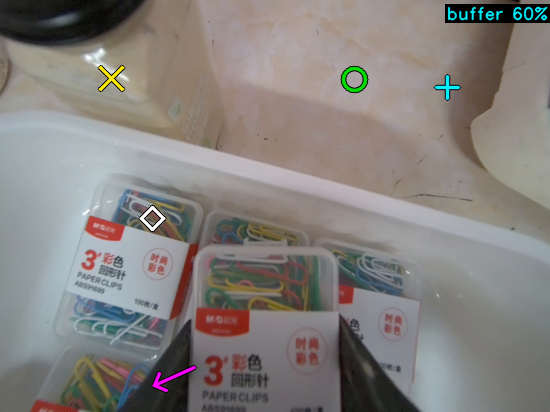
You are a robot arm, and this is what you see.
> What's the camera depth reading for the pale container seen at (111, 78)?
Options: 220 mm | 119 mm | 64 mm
64 mm
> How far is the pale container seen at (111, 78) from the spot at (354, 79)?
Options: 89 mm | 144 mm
144 mm
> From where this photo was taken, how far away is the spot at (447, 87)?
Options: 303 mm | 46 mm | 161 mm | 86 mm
161 mm
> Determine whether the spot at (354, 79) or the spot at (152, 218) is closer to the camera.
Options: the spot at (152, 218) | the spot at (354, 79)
the spot at (152, 218)
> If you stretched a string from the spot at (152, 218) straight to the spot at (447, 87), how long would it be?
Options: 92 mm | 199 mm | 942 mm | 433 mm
199 mm
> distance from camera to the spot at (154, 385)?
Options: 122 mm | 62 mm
62 mm
